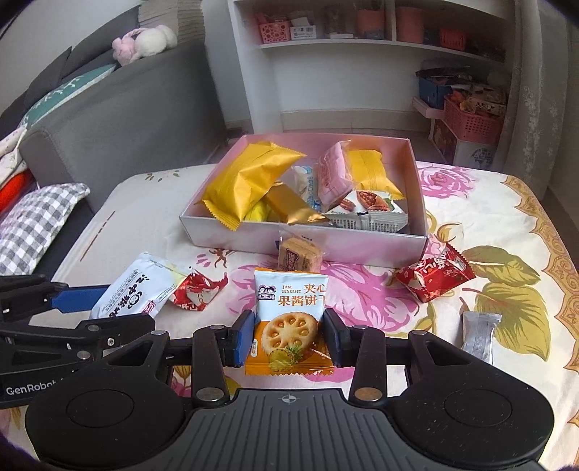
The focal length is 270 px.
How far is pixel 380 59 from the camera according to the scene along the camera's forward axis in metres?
0.86

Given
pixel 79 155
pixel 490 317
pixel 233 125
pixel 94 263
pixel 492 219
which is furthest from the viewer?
pixel 233 125

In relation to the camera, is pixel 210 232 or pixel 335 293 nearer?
pixel 335 293

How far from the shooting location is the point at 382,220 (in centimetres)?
22.4

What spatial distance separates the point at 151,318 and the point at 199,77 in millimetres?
999

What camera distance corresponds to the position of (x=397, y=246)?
0.731 feet

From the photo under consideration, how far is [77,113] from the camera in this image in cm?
37.8

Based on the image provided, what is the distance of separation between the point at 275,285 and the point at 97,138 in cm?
58.8

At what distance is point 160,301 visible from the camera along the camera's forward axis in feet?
0.53

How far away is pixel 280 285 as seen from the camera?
14.6cm

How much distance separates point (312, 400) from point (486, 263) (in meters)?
0.27

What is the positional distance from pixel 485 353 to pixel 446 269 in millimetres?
80

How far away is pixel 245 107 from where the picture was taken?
3.519 ft

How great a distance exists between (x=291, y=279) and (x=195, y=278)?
0.374ft

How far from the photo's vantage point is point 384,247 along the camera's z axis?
22.8 cm

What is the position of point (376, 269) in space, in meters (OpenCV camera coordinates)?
(0.082, 0.018, 0.248)

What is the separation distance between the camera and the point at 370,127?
3.647 ft

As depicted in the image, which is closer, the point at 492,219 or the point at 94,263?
the point at 492,219

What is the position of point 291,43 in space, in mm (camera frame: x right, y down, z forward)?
(6, -723, 744)

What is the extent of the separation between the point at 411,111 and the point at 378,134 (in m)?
0.20

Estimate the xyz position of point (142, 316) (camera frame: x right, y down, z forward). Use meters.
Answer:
(-0.091, 0.041, 0.145)

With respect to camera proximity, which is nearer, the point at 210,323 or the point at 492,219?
the point at 210,323

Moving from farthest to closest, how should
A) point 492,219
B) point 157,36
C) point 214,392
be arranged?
point 157,36
point 492,219
point 214,392
